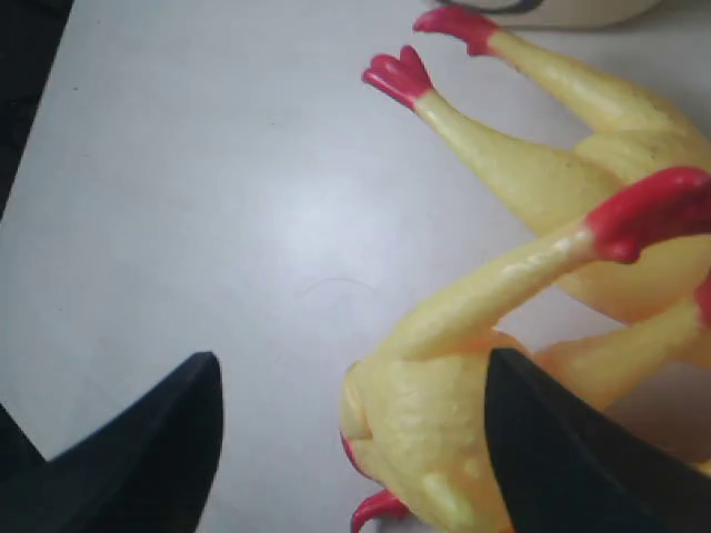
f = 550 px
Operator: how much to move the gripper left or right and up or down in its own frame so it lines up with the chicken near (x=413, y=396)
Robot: Right 2.3 centimeters / down 5.1 centimeters.
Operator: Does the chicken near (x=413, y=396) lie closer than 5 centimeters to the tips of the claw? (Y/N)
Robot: N.
